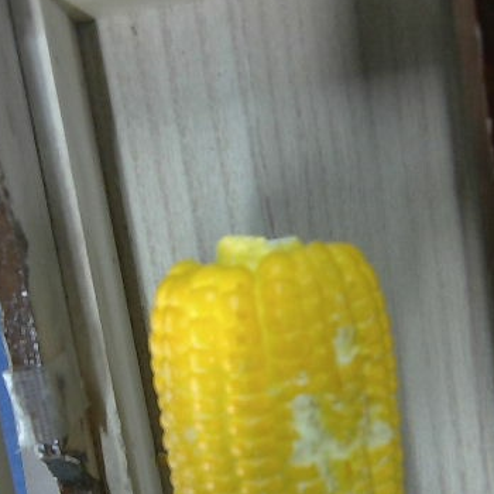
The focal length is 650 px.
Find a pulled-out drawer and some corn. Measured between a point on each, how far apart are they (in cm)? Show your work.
Pulled-out drawer: at (251, 112), depth ≈ 23.2 cm
Corn: at (281, 421), depth ≈ 13.1 cm
Gap across the image ≈ 9.3 cm
Depth gap = 23.2 - 13.1 = 10.1 cm
Distance = sqrt(gap across the image^2 + depth gap^2) = sqrt(9.3^2 + 10.1^2) = 13.7 cm
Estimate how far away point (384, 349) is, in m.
0.140
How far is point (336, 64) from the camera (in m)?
0.230
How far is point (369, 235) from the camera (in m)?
0.237
